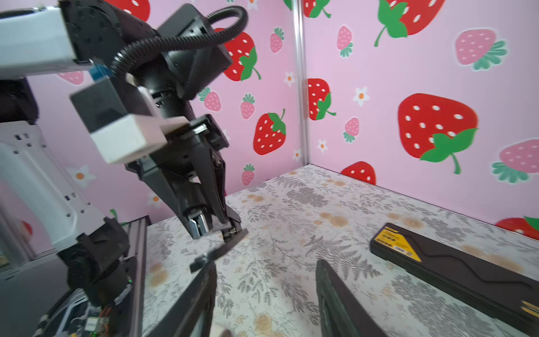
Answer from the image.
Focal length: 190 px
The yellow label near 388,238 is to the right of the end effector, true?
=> Yes.
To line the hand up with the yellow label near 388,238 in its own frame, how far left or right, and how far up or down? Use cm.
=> 26.2 cm right, then 22.4 cm down.
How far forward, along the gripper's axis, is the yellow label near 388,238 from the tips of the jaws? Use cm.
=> Around 22.6 cm.
